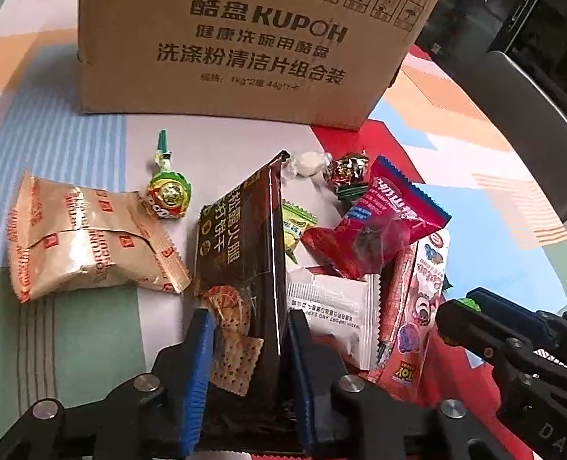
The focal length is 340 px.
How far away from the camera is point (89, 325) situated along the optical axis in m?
0.131

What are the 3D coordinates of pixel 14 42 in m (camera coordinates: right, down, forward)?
(-0.277, -0.204, 0.235)

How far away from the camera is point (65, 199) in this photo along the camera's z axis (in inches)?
4.78

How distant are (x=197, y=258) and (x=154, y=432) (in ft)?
0.321

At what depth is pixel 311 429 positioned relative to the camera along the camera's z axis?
0.066 meters

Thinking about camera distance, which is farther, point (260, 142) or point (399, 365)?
point (260, 142)

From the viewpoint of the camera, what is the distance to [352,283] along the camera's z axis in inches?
6.26

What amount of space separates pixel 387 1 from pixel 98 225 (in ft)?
0.711

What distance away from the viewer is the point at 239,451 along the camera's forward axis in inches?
3.57

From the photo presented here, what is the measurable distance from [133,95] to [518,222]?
1.313ft

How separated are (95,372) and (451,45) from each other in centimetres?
192.6

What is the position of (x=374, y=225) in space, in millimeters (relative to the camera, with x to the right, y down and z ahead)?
(49, -2, 181)

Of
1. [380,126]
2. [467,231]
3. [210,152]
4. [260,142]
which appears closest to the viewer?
[210,152]

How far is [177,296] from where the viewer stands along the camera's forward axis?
0.510 ft

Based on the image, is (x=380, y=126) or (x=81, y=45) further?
(x=380, y=126)

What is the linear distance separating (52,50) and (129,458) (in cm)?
34.9

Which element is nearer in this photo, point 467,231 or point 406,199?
point 406,199

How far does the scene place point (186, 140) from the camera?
219 mm

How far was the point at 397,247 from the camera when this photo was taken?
18.6cm

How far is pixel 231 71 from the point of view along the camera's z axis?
8.26 inches

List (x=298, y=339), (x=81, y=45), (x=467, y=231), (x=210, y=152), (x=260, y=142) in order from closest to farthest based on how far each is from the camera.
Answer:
(x=298, y=339) → (x=81, y=45) → (x=210, y=152) → (x=260, y=142) → (x=467, y=231)

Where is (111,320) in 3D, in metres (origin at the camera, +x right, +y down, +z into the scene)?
(-0.077, 0.041, 0.137)

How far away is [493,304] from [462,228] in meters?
0.124
